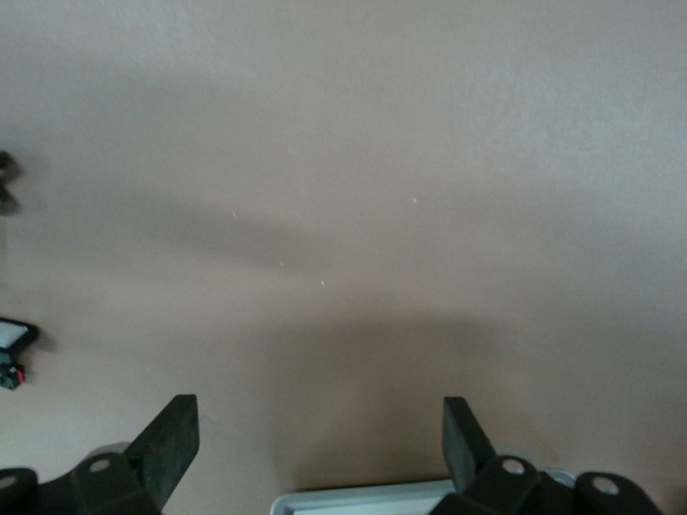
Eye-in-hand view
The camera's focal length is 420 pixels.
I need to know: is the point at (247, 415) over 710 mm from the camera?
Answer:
No
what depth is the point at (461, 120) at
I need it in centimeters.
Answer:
28.8 cm
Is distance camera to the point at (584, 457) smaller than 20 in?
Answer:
Yes
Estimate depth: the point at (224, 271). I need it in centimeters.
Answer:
33.0 cm
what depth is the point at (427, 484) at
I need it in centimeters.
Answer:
39.6 cm
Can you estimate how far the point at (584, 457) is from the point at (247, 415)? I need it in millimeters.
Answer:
319 mm
